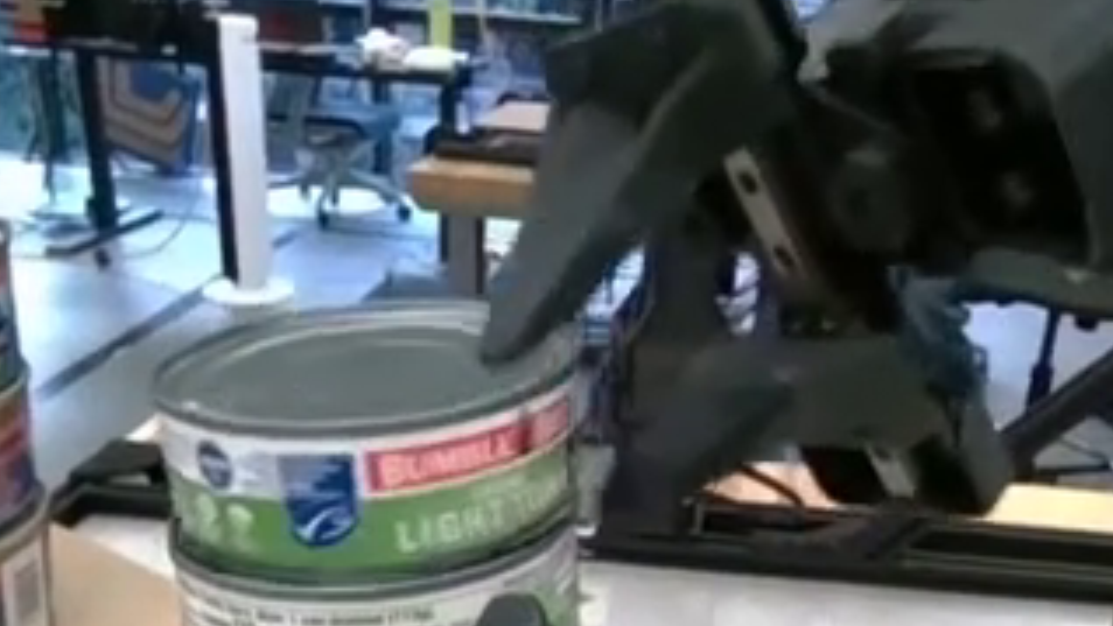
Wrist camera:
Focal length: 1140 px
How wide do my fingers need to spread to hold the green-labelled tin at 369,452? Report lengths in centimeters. 7.4 centimeters.
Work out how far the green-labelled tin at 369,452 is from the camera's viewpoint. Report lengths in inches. 7.8 inches.
